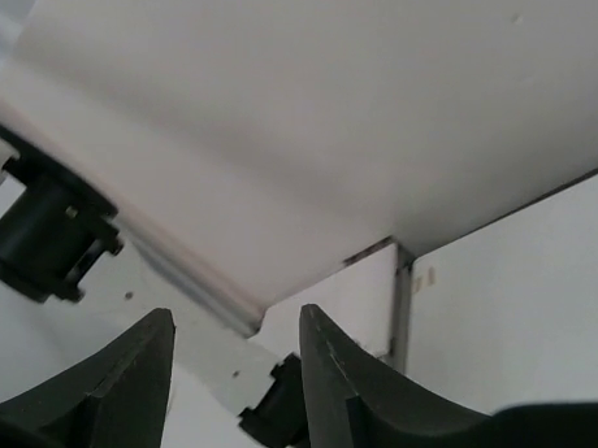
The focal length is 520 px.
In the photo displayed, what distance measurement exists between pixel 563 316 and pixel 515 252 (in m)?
0.108

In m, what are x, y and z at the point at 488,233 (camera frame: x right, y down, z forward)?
(0.217, 0.011, 0.612)

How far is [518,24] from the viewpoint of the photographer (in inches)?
21.81

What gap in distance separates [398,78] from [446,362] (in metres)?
0.320

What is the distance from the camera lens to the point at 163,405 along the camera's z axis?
0.377ft

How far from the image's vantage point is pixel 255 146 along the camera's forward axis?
2.280ft

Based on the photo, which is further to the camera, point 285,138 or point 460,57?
point 285,138

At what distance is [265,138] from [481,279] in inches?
12.56

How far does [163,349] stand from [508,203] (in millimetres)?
649

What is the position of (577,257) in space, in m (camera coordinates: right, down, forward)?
(0.258, 0.032, 0.496)

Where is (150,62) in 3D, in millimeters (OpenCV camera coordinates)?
(-186, -201, 636)

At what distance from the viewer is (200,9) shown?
58.4 cm

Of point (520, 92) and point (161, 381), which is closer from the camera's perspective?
point (161, 381)

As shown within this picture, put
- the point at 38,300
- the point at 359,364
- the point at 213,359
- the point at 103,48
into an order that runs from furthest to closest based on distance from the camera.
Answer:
1. the point at 103,48
2. the point at 213,359
3. the point at 38,300
4. the point at 359,364

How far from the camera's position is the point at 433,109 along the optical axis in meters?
0.627

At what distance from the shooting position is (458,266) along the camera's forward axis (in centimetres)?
60.9

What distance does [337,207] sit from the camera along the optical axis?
2.432ft

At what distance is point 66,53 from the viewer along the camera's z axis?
64.7cm

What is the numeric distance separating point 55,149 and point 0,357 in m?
0.721

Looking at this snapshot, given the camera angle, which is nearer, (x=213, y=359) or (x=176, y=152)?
(x=213, y=359)

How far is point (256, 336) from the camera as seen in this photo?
0.851m

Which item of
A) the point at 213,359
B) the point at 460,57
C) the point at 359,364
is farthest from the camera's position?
the point at 460,57

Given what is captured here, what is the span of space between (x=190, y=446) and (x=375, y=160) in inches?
20.16
